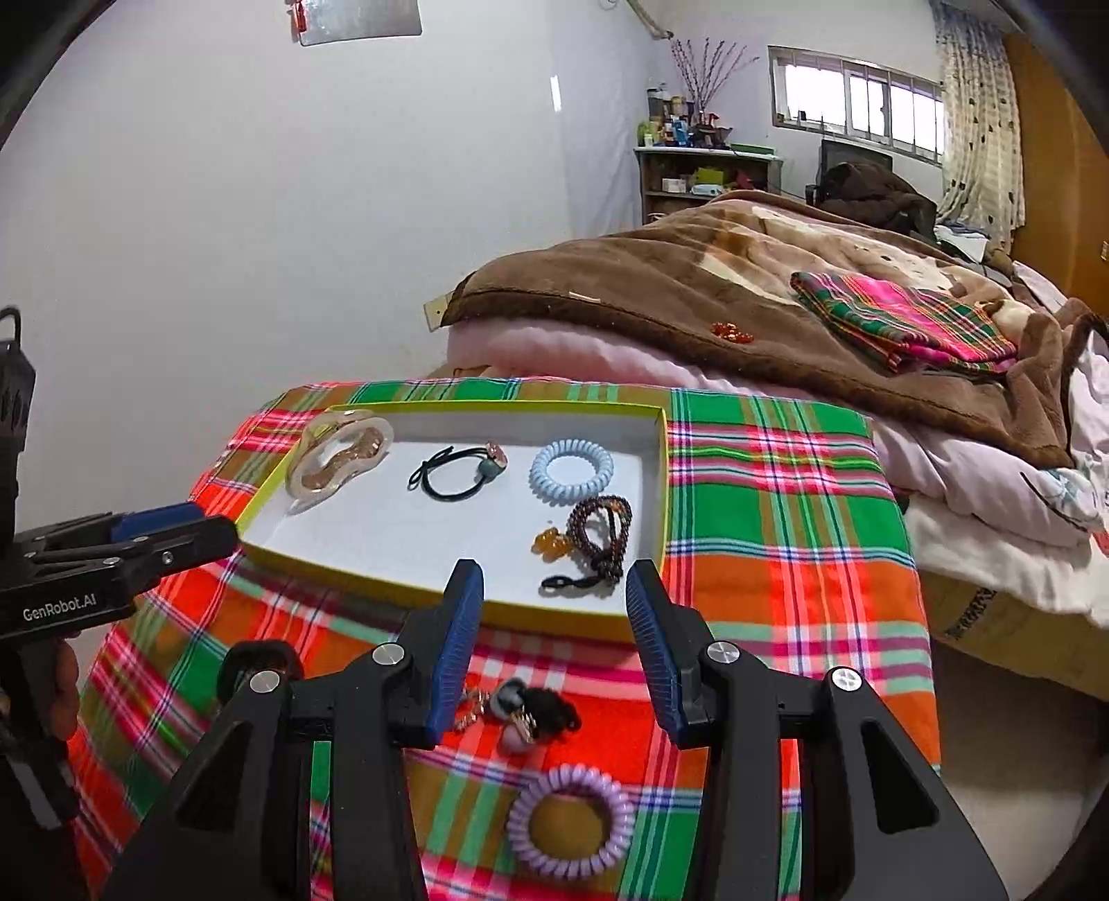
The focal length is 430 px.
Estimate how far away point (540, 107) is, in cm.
118.7
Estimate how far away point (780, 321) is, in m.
0.490
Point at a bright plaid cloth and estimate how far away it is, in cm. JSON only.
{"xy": [787, 545], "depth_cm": 21.6}
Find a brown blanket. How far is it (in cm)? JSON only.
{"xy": [721, 260], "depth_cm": 60.4}
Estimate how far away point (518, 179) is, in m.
1.264
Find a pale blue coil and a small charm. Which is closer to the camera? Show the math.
Pale blue coil: pixel (545, 486), depth ≈ 26.4 cm
Small charm: pixel (726, 330), depth ≈ 46.9 cm
Depths: 26.4 < 46.9
Answer: pale blue coil
